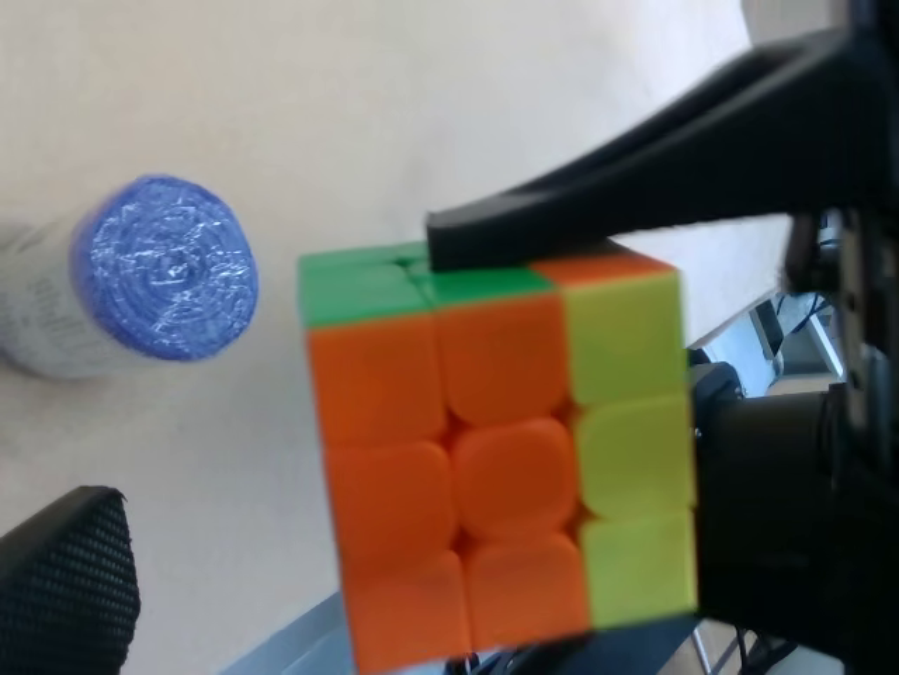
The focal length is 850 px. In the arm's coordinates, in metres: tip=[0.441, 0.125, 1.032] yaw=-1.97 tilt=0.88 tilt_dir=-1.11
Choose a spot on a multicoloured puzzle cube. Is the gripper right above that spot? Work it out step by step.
Multicoloured puzzle cube: at (485, 450)
Spot straight below the gripper: (396, 539)
Offset right in the picture ≈ 0.010 m
Offset up in the picture ≈ 0.013 m
Picture right, in the arm's axes = (cos(yaw), sin(yaw)) = (cos(-1.97), sin(-1.97)) = (-0.389, -0.921)
Picture up, in the arm's axes = (-sin(yaw), cos(yaw)) = (0.921, -0.389)
Move = offset right × picture right + offset up × picture up = 0.010 × (-0.389, -0.921) + 0.013 × (0.921, -0.389) = (0.008, -0.014) m
Goal = tip + move = (0.441, 0.125) + (0.008, -0.014) = (0.449, 0.111) m
Length of the move = √(0.008² + (-0.014)²) = 0.016 m
Lined up (within 0.02 m)? 0.016 < 0.02, so yes
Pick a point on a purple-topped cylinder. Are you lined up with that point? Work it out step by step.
Purple-topped cylinder: at (159, 272)
Spot straight below the gripper: (396, 539)
Offset right in the picture ≈ 0.016 m, after correcting for the viewing angle (in raw pixels, the point is left of the landing spot)
Offset up in the picture ≈ 0.087 m
Picture right, in the arm's axes = (cos(yaw), sin(yaw)) = (cos(-1.97), sin(-1.97)) = (-0.389, -0.921)
Picture up, in the arm's axes = (-sin(yaw), cos(yaw)) = (0.921, -0.389)
Move = offset right × picture right + offset up × picture up = 0.016 × (-0.389, -0.921) + 0.087 × (0.921, -0.389) = (0.074, -0.049) m
Goal = tip + move = (0.441, 0.125) + (0.074, -0.049) = (0.515, 0.076) m
Length of the move = √(0.074² + (-0.049)²) = 0.089 m
Lined up (within 0.02 m)? 0.089 ≥ 0.02, so no
